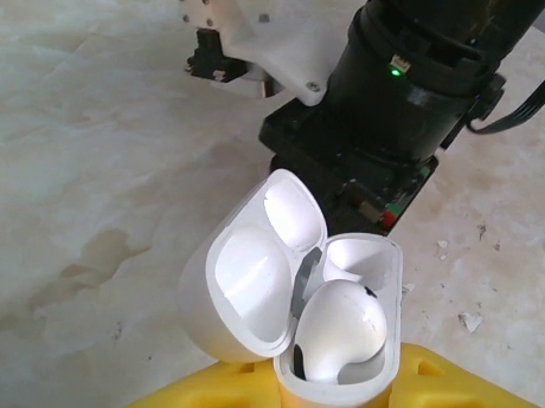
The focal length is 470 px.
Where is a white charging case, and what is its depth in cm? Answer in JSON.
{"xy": [249, 282], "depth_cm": 8.2}
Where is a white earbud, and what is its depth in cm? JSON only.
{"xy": [341, 330], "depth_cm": 7.4}
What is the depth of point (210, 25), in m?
0.22
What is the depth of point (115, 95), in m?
0.33
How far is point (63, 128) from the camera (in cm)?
29.7
